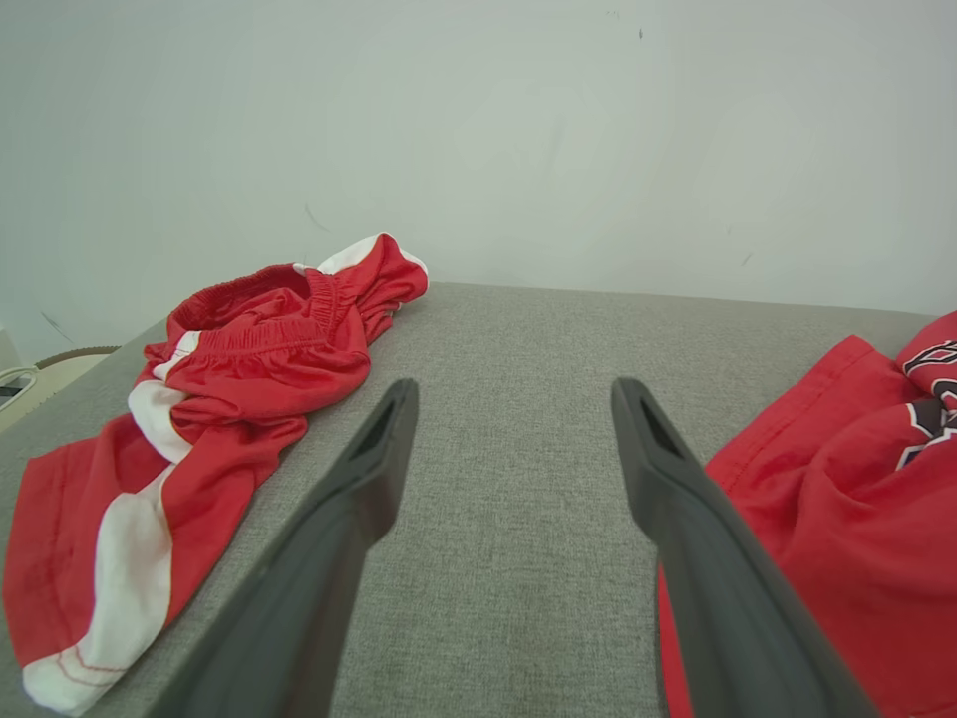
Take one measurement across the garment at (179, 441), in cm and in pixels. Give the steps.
Actual size: about 25.8 cm
Edge pixels: (13, 651), (318, 267)
Apparent size = sqrt((318 - 13)^2 + (651 - 267)^2) = 490 px
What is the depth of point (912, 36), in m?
0.501
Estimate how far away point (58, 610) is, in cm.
17.8
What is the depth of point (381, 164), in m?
0.589
